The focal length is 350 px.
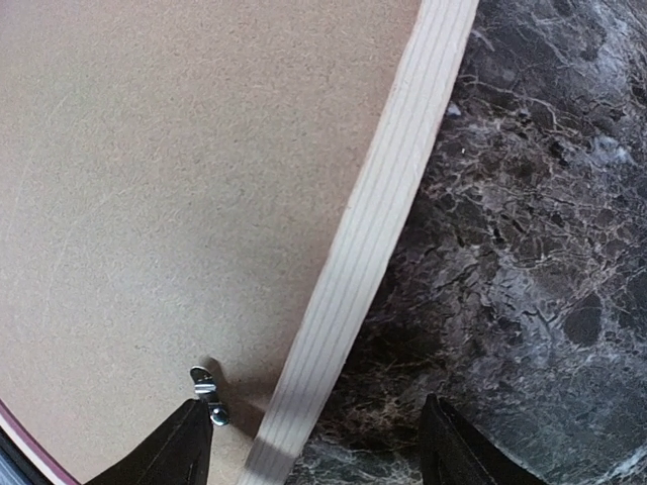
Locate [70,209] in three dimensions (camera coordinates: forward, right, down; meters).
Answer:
(0.116, -0.099, -0.014)

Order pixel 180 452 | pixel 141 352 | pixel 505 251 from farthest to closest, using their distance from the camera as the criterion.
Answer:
pixel 141 352, pixel 505 251, pixel 180 452

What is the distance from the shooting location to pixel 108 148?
0.11 m

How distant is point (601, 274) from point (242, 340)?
117mm

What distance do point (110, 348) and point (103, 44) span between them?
0.12 meters

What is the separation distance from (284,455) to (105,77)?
0.16m

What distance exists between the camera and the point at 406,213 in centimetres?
9.1

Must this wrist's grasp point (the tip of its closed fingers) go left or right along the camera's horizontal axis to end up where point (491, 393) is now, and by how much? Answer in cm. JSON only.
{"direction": "right", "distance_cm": 5.6}

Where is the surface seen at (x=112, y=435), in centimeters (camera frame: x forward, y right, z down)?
(11.9, -8.9, 8.6)

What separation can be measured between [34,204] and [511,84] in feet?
0.63

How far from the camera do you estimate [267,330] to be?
10.2 cm

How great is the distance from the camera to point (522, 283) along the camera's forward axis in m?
0.09

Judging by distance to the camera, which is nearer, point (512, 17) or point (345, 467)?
point (512, 17)

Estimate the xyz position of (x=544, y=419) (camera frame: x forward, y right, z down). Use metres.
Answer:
(0.089, 0.078, 0.060)

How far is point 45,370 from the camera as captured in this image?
0.13 metres

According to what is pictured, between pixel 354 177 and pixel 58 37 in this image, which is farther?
pixel 58 37

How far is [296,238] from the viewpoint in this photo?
9.9 centimetres

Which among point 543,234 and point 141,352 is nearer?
point 543,234

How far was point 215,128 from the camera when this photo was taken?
0.10 metres

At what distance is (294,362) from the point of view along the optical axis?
0.10 metres

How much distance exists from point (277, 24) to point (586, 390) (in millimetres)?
161

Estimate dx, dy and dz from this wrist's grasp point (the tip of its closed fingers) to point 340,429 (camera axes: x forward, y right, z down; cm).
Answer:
(1.2, 0.8, 1.1)

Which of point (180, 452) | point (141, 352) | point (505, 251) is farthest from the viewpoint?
point (141, 352)

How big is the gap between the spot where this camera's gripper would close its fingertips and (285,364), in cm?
1.9

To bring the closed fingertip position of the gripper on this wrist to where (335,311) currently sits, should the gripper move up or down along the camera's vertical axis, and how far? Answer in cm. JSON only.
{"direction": "up", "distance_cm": 3.3}

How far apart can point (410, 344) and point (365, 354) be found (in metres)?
0.01

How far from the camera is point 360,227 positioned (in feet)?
0.31
